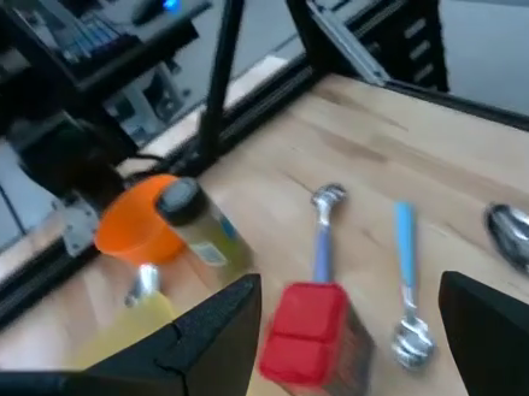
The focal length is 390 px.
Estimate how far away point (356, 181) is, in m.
0.432
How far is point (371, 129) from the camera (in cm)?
48.4
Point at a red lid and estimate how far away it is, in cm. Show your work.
Location: (310, 311)
Opposite edges: (279, 305), (343, 314)
Apparent size = √((343 - 279)² + (314 - 305)²) = 65 px
Actual size ≈ 4.3 cm
Distance from the camera = focal length × actual size / apparent size = 390 × 4.3 / 65 = 25.8 cm
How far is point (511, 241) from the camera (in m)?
0.290
